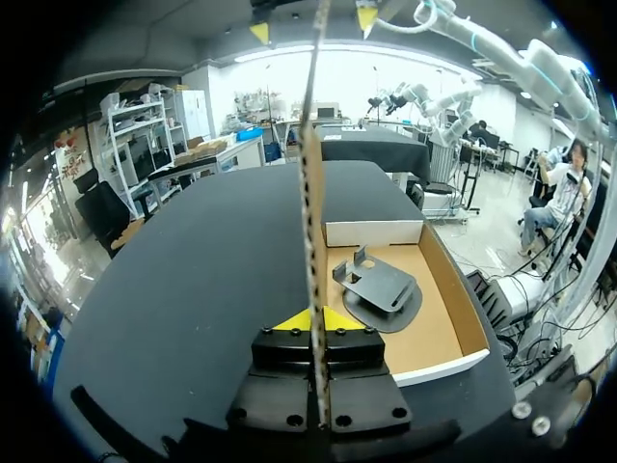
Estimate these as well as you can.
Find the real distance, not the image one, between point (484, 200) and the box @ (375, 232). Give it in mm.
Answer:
2897mm.
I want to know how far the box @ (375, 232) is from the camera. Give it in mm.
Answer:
282mm.
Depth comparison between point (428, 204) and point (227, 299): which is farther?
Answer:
Point (428, 204).
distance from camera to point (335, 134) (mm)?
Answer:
1250mm.
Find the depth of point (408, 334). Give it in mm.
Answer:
175mm.
